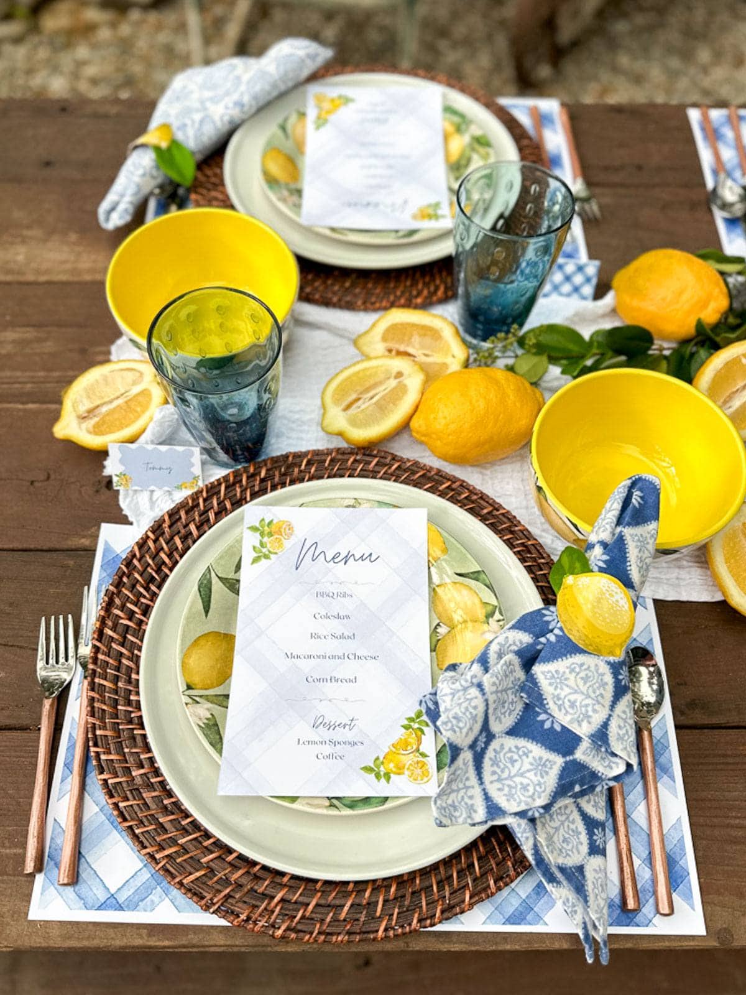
<question>Give the depth of the blue watercolor plaid placemat located at column 506, row 913 relative to the camera. Measure in centimetres. Round it. Answer in JSON.</question>
<answer>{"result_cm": 74}</answer>
<question>Tell me the distance from the viewpoint to the rolled blue napkin located at column 549, row 729. Measure in centimetres. Round it. Answer in JSON.</question>
<answer>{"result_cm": 72}</answer>
<question>The brown woven charger located at column 179, row 827 — depth? Measure in centimetres. Round it. Answer in JSON.</question>
<answer>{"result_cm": 73}</answer>
<question>Give the depth of the copper handled fork located at column 77, row 758 relative to the camera. Measure in centimetres. Round it. Answer in JSON.</question>
<answer>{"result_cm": 77}</answer>
<question>Which is closest to the camera between the stacked plate located at column 205, row 709 and the textured white cloth located at column 306, row 431? Answer in JSON.</question>
<answer>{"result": "stacked plate"}</answer>
<question>Of the point at column 536, row 837 and the point at column 516, row 542, which one is farther from the camera? Answer in JSON.</question>
<answer>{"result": "point at column 516, row 542"}</answer>
<question>How far does the point at column 267, row 671 lie from the point of view of this shot? Measure in centimetres. Round it. Answer in JSON.</question>
<answer>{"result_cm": 77}</answer>
